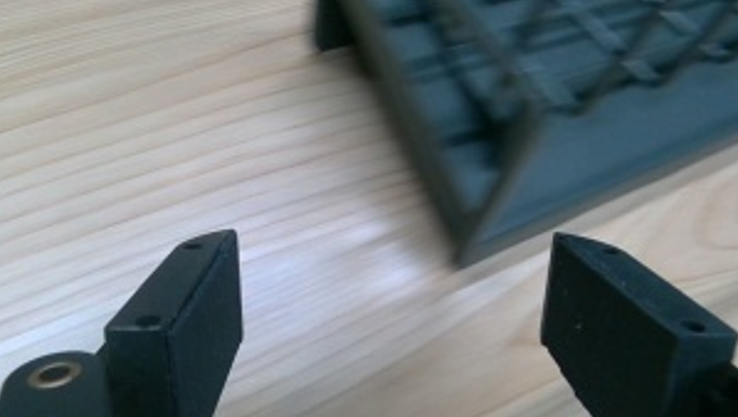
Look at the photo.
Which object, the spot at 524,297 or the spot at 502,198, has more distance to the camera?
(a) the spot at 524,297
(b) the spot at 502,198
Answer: (a)
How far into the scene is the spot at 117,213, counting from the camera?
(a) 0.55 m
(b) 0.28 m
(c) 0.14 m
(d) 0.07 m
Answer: (c)
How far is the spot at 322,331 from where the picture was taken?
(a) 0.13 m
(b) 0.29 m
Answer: (a)
